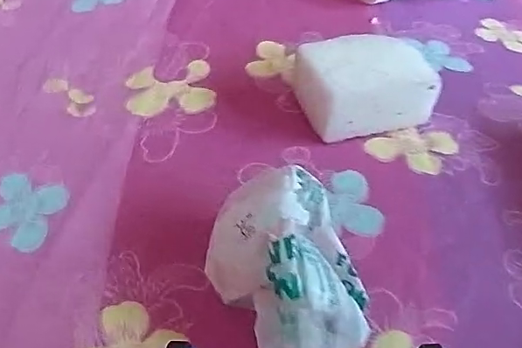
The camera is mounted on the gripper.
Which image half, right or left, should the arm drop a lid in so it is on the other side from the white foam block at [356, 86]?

Left.

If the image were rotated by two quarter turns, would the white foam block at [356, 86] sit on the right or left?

Left.

